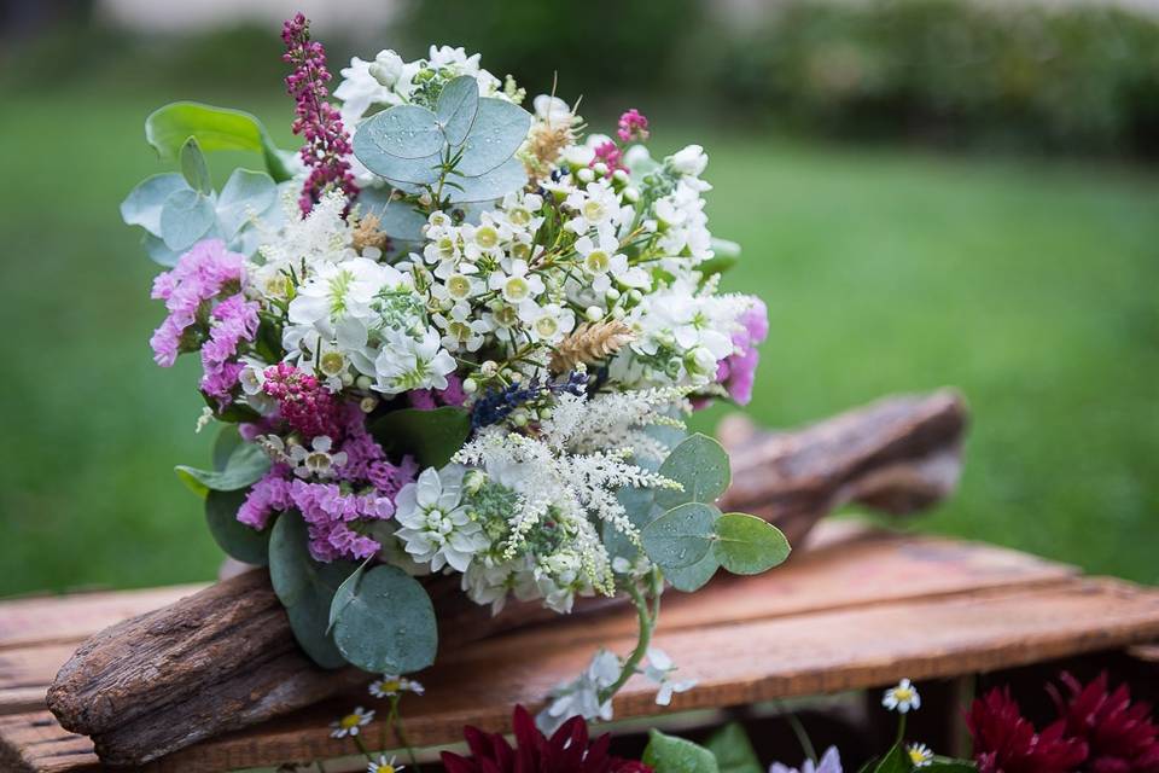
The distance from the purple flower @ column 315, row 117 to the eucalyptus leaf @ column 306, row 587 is 0.20 metres.
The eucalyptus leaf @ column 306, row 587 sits 0.76 metres from the camera.
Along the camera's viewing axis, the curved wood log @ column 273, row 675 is 0.76 metres out.
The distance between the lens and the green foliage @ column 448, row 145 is 0.74 metres.
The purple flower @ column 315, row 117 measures 0.02 metres across.
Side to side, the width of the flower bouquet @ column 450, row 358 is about 0.25 metres.
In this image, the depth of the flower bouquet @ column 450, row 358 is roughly 0.72 metres.
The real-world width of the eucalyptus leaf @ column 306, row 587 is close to 0.03 metres.
